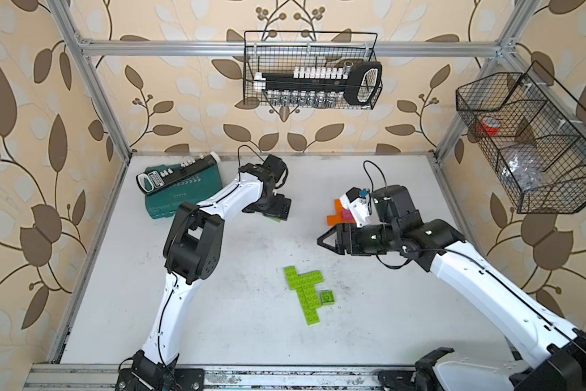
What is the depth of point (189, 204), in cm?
62.6
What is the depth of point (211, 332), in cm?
83.8
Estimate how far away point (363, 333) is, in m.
0.838
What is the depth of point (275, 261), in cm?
96.3
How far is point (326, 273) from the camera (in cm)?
93.3
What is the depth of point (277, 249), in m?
0.983
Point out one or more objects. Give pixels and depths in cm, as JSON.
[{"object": "green lego brick", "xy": [311, 316], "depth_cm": 85.5}, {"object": "black bit holder on case", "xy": [148, 181], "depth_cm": 106.8}]
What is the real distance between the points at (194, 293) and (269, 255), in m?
0.358
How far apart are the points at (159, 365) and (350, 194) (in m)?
0.528
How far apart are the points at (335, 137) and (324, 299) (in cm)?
59.5
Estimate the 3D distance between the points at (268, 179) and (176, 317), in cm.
35.3
